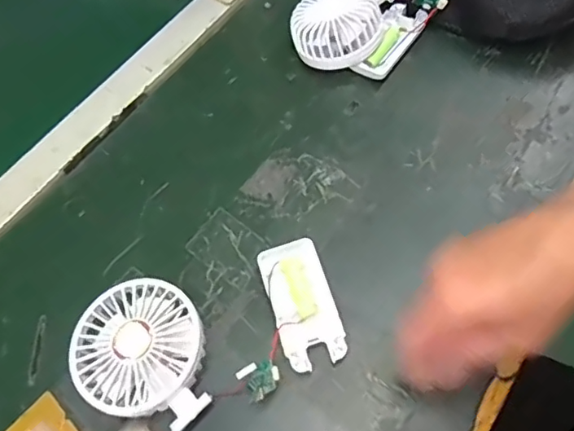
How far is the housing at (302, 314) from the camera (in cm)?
41.7
